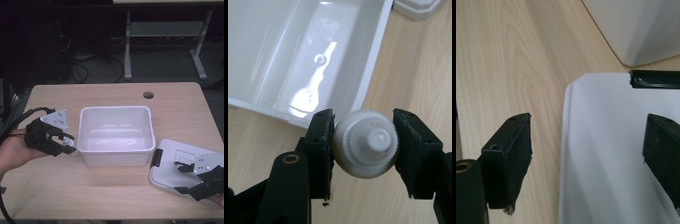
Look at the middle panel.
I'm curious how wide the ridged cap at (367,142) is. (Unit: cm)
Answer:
2.8
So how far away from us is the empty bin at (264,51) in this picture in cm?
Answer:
31.8
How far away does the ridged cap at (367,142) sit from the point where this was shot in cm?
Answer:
7.9
